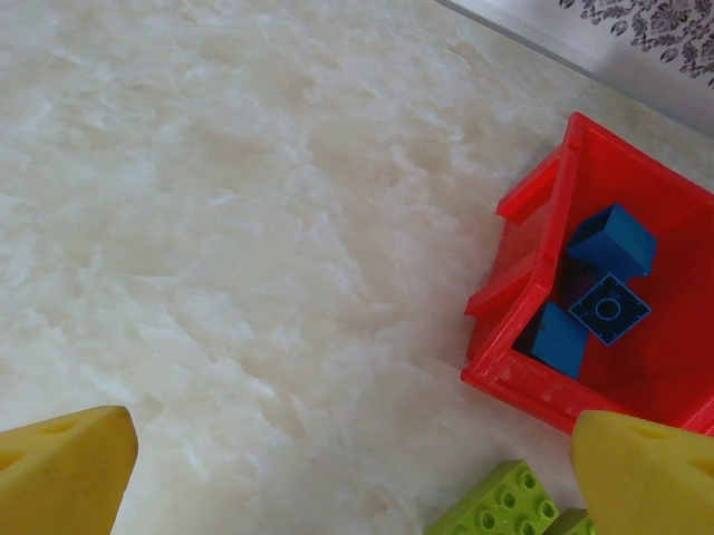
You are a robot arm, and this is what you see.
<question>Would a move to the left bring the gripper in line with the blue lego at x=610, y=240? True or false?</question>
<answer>False</answer>
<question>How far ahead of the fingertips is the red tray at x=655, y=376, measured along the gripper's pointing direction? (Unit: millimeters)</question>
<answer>That'd be 135 mm.</answer>
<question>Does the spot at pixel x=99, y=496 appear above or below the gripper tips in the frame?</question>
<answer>The spot at pixel x=99, y=496 appears below the gripper tips in the frame.</answer>
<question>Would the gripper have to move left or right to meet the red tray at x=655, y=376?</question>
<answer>I'm going with right.</answer>
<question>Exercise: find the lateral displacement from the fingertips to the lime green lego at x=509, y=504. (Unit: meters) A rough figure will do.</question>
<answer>0.08 m to the right, approximately.</answer>
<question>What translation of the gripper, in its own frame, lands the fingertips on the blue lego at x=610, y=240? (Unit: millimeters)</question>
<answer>Move 159 mm to the right, 29 mm down and 183 mm forward.</answer>
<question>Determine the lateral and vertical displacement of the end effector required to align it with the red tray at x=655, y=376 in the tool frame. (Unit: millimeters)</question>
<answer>The alignment correction needed for the red tray at x=655, y=376 in the gripper frame is 179 mm to the right and 96 mm down.</answer>
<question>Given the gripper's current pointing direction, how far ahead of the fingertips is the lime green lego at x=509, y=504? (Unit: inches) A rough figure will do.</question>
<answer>3 in along the approach axis.</answer>
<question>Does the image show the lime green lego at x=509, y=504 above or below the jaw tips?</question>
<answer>The lime green lego at x=509, y=504 appears below the jaw tips in the image.</answer>
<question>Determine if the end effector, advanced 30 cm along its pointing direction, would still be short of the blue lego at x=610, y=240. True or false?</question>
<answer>False</answer>
